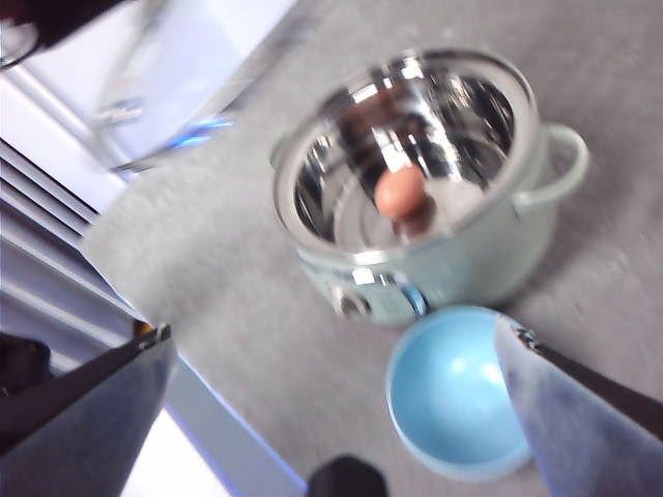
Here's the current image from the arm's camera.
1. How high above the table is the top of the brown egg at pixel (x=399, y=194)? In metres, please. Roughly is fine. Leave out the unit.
0.09
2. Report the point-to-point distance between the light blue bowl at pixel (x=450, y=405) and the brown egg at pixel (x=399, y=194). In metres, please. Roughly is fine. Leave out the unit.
0.19
